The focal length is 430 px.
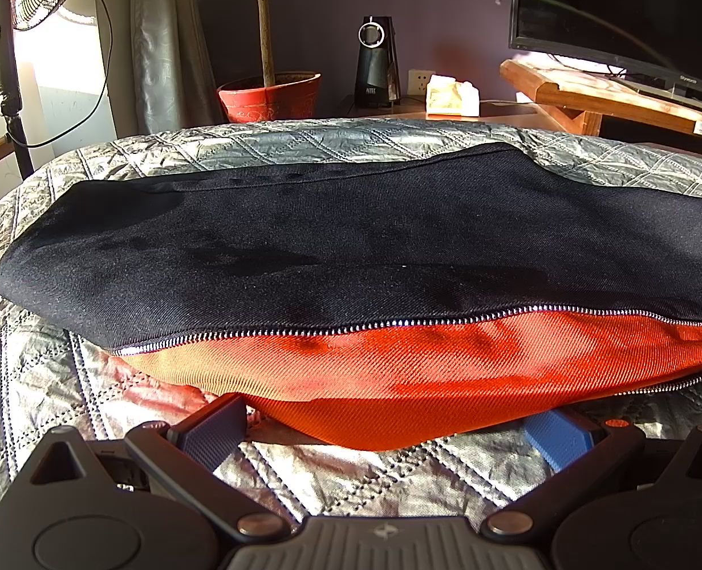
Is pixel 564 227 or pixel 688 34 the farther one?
pixel 688 34

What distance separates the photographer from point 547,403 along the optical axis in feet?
0.404

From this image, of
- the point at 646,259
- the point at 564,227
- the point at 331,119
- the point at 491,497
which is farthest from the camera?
the point at 331,119

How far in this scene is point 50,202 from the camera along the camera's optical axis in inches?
14.34

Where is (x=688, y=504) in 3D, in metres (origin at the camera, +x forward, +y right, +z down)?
(0.049, 0.059, 0.039)

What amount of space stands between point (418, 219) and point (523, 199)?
0.077 meters

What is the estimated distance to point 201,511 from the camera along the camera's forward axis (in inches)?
2.51

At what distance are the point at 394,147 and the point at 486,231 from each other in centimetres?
16.6

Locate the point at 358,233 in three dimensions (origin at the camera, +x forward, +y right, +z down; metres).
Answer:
(0.249, 0.004, -0.030)

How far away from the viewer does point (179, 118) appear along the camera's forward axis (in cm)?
96.0

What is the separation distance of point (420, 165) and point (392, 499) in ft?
0.801

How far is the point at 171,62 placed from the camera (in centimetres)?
88.7

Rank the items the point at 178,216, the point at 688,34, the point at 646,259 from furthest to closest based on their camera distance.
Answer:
the point at 688,34 → the point at 178,216 → the point at 646,259

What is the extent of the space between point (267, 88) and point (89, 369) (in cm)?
82.1

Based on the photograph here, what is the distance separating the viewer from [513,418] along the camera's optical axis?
125 millimetres

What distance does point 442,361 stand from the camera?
0.127m

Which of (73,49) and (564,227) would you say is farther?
(73,49)

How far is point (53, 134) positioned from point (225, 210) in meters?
1.057

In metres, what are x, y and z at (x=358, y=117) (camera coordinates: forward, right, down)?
(0.982, 0.013, -0.411)

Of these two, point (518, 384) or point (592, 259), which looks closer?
point (518, 384)

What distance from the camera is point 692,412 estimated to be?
0.435ft

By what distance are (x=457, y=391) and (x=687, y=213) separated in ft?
0.719

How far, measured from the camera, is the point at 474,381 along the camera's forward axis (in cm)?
12.5
